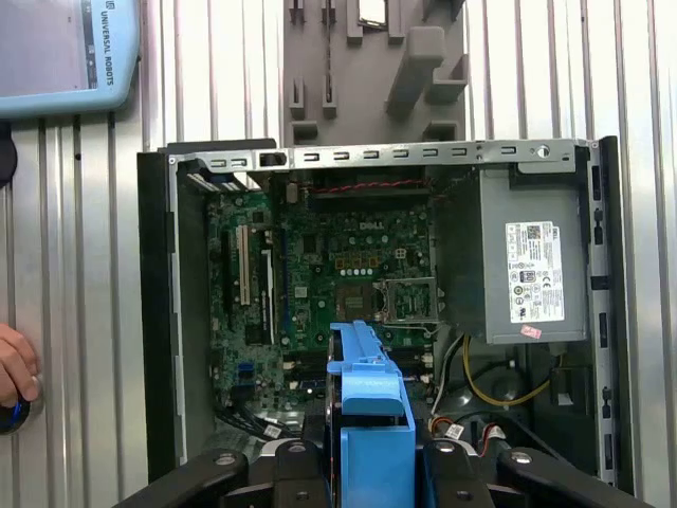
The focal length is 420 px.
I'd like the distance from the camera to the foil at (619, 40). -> I don't see any foil in this image.
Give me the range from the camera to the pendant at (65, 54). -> 45.3cm
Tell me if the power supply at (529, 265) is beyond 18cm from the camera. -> yes
